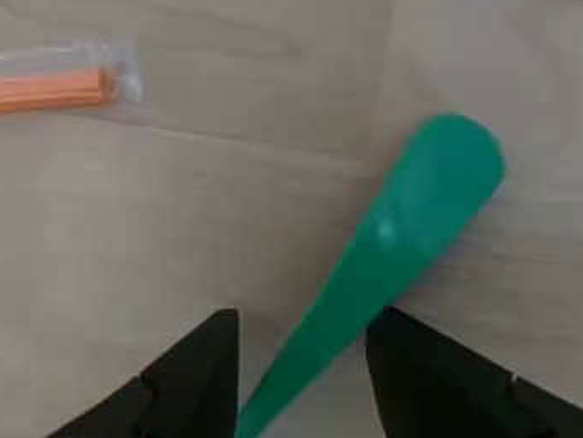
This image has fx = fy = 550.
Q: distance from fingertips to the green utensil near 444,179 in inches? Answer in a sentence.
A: It's 1.5 inches.
